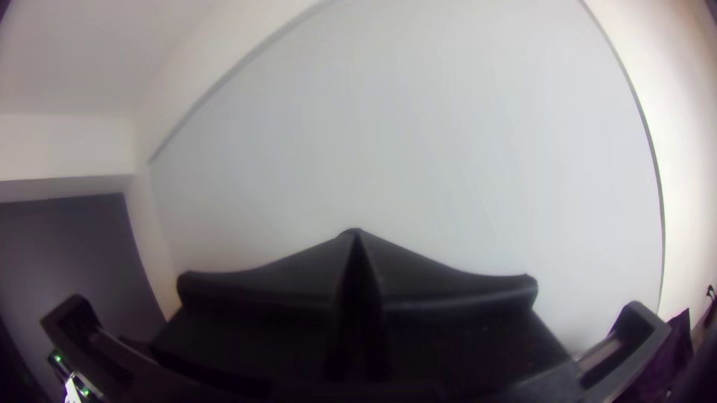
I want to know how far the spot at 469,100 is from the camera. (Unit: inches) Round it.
21 inches

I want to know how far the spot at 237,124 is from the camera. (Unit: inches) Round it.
29 inches

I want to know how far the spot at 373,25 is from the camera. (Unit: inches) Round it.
23 inches

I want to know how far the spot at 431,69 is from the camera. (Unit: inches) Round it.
22 inches

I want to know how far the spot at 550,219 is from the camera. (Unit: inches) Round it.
19 inches

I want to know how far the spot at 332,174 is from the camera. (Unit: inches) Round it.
25 inches

